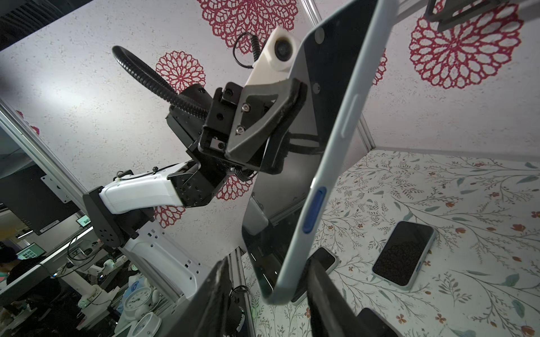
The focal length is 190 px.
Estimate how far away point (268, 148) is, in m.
0.15
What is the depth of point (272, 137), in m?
0.15
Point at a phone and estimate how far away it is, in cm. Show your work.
Pixel: (398, 263)
Endpoints: (389, 282), (417, 223)
Size in the image = sqrt((417 - 389)**2 + (282 - 223)**2) = 65 px
Real size ~ 14.4 cm
Depth = focal length * real size / size in the image = 190 * 14.4 / 65 = 42.1 cm
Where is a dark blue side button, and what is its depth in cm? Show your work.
Pixel: (315, 205)
Endpoints: (305, 233), (322, 186)
Size in the image = sqrt((322 - 305)**2 + (233 - 186)**2) = 50 px
Real size ~ 2.0 cm
Depth = focal length * real size / size in the image = 190 * 2.0 / 50 = 7.6 cm
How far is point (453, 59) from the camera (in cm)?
47.0
